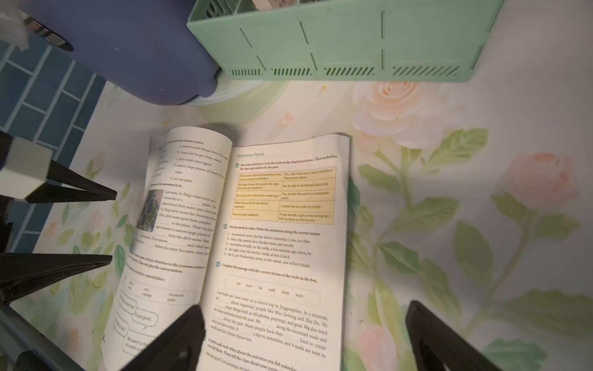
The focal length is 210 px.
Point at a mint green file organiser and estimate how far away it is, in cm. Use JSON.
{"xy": [363, 40], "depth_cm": 21.0}
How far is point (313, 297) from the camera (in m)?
0.205
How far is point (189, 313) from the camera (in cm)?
8.5
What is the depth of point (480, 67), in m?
0.210
